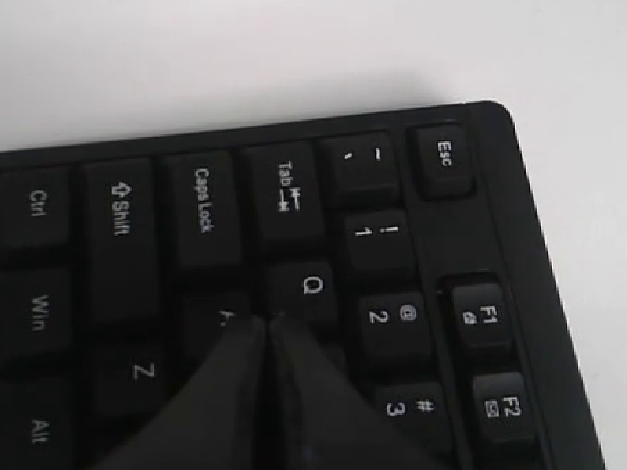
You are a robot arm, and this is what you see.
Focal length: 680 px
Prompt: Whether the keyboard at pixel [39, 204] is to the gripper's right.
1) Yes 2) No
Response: 2)

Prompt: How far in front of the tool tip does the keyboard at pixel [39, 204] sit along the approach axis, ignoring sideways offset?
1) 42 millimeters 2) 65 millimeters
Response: 1)

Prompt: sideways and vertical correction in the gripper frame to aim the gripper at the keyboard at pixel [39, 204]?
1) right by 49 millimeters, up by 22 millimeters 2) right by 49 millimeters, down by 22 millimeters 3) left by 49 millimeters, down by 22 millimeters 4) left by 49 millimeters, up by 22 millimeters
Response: 4)

